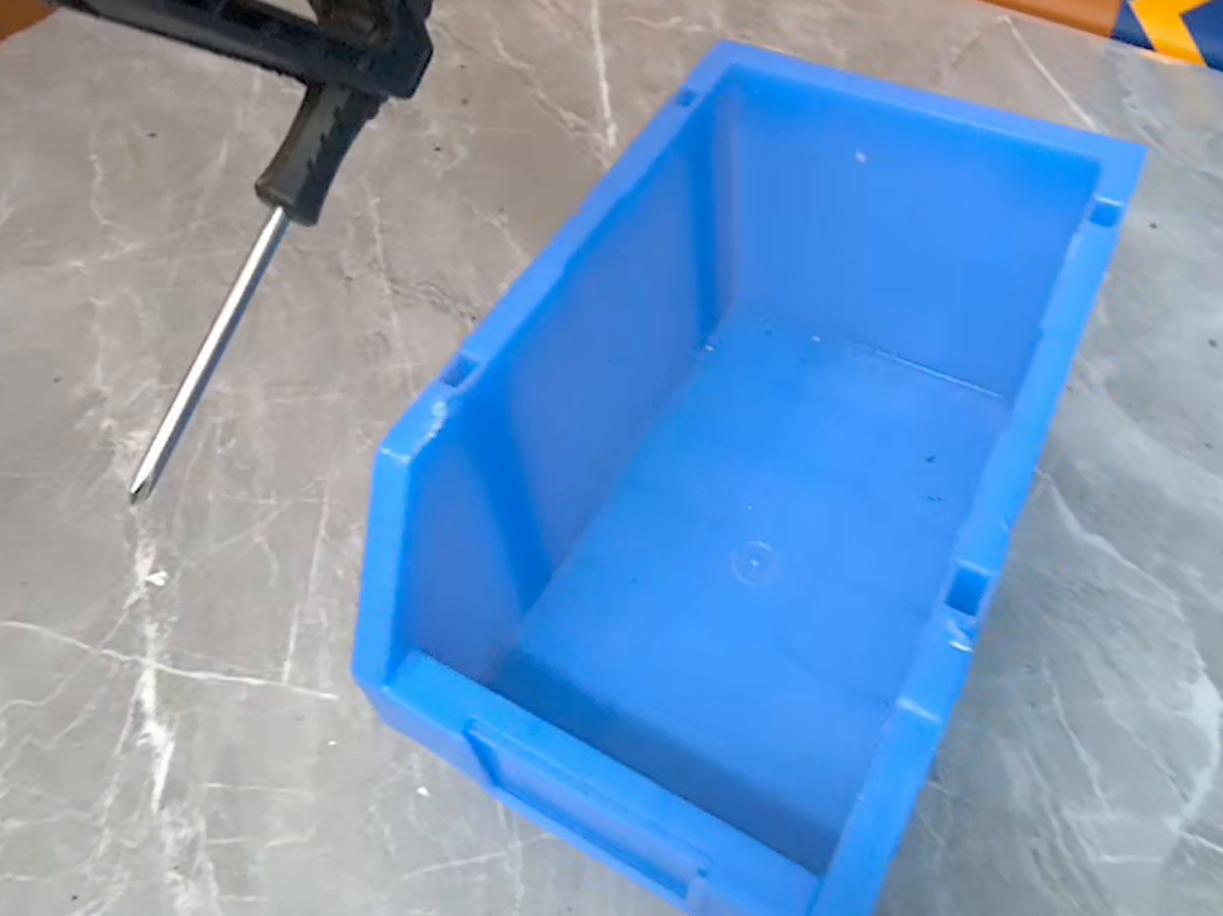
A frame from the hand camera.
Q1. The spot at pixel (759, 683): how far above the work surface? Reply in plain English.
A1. Its height is 0.0 cm.

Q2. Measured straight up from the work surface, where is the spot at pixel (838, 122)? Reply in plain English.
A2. Its height is 9.9 cm.

